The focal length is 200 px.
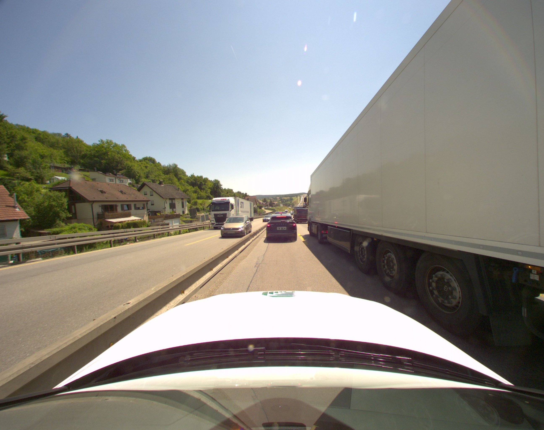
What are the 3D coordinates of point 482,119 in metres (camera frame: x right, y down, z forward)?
(2.05, -0.93, 2.02)

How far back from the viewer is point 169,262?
6842 millimetres

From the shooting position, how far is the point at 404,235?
10.8ft

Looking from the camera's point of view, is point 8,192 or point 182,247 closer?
point 182,247

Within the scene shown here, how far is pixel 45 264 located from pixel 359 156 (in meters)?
10.7

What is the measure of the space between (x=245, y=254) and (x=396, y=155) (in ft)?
20.2

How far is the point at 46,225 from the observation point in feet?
93.4

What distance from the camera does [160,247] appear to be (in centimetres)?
1071

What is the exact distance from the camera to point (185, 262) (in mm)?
6651

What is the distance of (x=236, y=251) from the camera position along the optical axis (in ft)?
25.4

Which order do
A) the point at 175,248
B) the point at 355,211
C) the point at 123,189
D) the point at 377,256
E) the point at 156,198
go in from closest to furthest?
the point at 377,256 < the point at 355,211 < the point at 175,248 < the point at 123,189 < the point at 156,198

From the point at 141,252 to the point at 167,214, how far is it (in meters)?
50.6

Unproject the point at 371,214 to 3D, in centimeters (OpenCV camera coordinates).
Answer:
(210, 1, 448)

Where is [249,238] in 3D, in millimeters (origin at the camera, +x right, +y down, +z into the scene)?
(-1456, 1363, 11229)

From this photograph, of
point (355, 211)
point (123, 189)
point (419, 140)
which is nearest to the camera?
point (419, 140)

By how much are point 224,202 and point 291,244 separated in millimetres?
16226

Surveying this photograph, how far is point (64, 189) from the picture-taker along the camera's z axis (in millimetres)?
32862

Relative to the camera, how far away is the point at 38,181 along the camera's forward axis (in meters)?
51.9

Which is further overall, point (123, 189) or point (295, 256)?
point (123, 189)

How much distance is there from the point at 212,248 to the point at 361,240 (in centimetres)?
696

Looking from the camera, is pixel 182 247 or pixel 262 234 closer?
pixel 182 247

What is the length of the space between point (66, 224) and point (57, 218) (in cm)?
418

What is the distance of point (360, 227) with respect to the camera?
16.8ft
